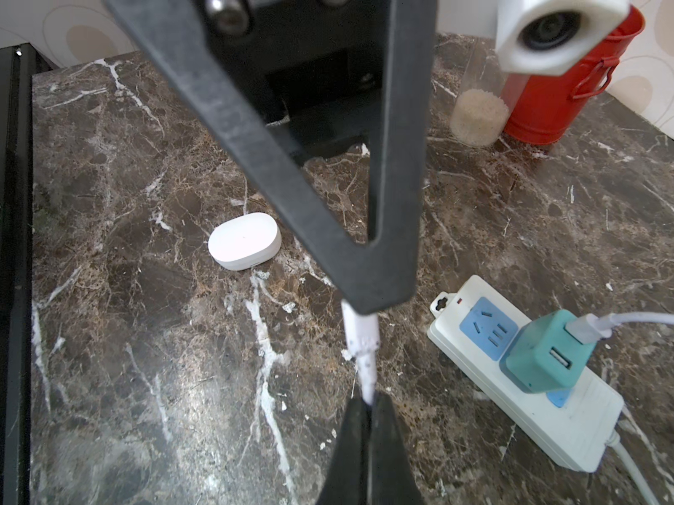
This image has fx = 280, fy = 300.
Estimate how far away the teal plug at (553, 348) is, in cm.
16.9
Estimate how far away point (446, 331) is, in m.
0.212
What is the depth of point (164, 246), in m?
0.268
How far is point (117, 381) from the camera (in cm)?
21.5
